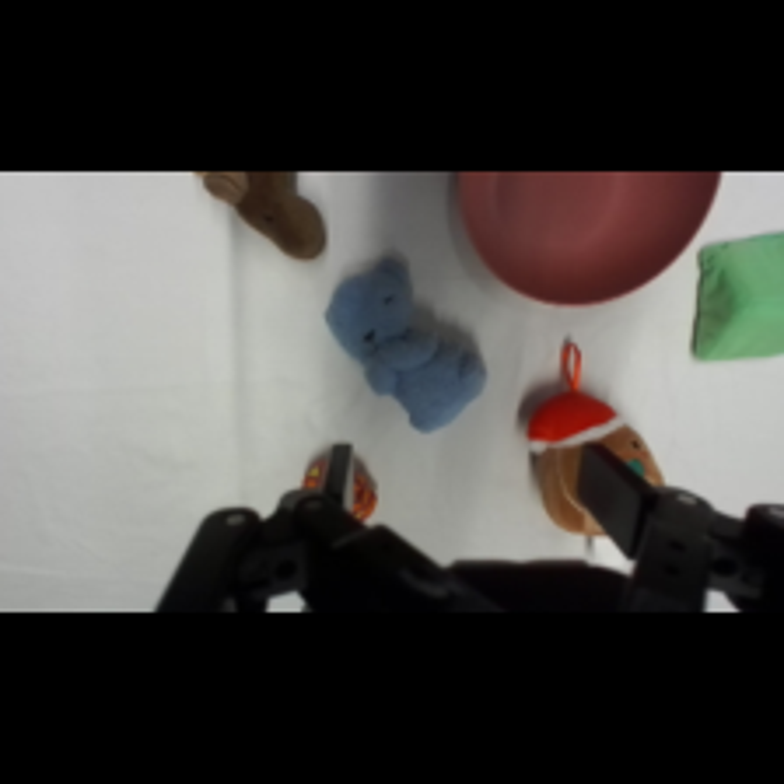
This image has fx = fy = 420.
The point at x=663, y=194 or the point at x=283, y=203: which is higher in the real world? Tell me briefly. It's the point at x=283, y=203.
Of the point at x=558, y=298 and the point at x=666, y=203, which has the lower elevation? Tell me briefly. It's the point at x=666, y=203.
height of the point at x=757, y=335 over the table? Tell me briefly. It's 0.03 metres up.
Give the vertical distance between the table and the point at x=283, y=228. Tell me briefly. Its height is 0.05 metres.
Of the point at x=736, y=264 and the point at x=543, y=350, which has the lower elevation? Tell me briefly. The point at x=543, y=350 is lower.
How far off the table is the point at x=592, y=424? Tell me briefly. It's 0.05 metres up.
